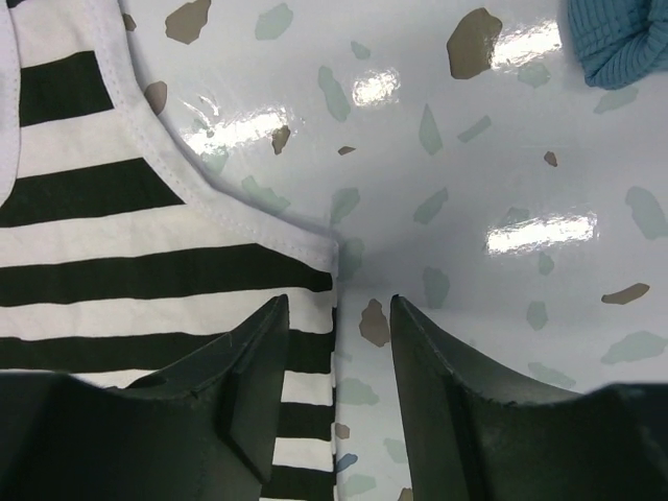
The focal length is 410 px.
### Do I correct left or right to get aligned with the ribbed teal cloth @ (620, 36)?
right

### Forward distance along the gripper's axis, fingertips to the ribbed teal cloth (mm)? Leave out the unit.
23

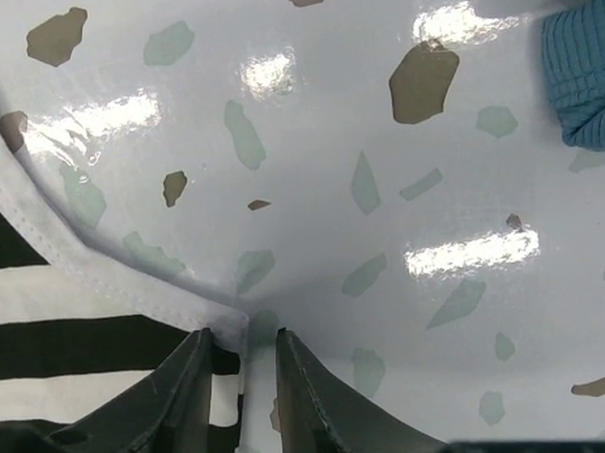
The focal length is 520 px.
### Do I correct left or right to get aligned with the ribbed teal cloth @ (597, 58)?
right

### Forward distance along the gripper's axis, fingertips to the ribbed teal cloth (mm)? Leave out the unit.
16

